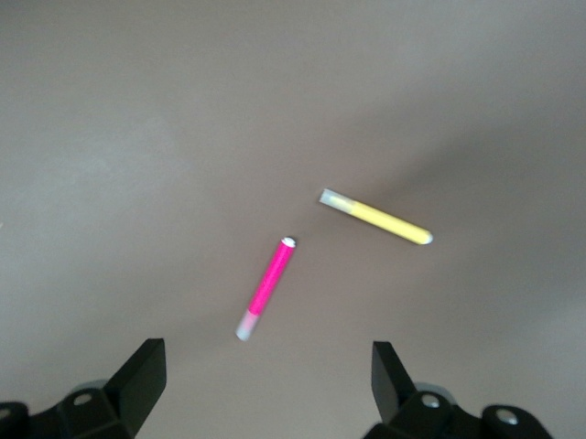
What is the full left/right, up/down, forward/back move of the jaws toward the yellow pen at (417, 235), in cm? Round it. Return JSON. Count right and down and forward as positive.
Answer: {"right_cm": 15, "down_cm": -2, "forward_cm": 23}
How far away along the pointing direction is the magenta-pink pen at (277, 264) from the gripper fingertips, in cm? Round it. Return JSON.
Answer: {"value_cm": 23}
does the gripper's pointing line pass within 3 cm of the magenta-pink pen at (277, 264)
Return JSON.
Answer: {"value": true}
